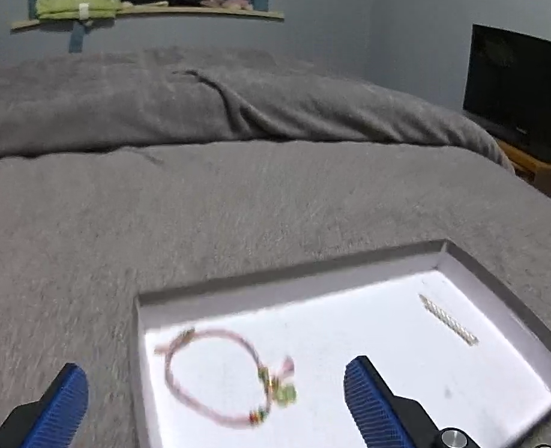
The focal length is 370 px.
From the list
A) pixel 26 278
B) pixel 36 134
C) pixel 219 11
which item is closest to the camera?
pixel 26 278

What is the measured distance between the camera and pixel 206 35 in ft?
6.59

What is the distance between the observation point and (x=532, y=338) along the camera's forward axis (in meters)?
0.24

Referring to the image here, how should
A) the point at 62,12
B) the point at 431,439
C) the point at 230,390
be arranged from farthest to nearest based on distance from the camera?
the point at 62,12
the point at 230,390
the point at 431,439

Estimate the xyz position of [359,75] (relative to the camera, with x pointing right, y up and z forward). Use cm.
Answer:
(63.5, 107.9, 249.8)

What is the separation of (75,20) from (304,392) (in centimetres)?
219.0

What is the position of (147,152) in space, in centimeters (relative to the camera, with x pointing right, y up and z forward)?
(-21.2, 12.4, 59.0)

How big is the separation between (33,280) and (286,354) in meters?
0.23

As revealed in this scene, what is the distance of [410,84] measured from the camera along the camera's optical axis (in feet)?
6.97

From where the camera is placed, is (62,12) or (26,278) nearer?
(26,278)

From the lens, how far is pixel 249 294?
0.899 ft

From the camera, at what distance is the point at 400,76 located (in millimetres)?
2184

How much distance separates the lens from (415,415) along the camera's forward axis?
7.9cm

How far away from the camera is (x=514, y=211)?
0.54m

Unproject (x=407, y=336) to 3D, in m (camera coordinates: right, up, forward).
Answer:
(0.106, -0.084, 0.269)

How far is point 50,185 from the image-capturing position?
0.46 meters

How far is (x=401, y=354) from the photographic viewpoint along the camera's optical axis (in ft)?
0.82

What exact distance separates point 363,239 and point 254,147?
0.32 m

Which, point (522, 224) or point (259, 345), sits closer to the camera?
point (259, 345)

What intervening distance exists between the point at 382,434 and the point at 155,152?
58.6cm

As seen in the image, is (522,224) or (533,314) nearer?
(533,314)

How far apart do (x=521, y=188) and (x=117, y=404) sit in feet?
2.70
